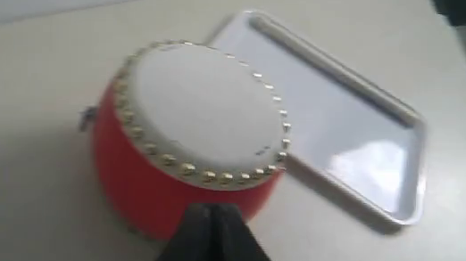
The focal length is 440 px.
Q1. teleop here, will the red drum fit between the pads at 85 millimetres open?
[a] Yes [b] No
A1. [b]

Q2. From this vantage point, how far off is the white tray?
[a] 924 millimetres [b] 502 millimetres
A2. [b]

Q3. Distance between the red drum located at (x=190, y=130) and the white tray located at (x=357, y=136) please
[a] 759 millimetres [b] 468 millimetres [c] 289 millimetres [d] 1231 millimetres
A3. [c]

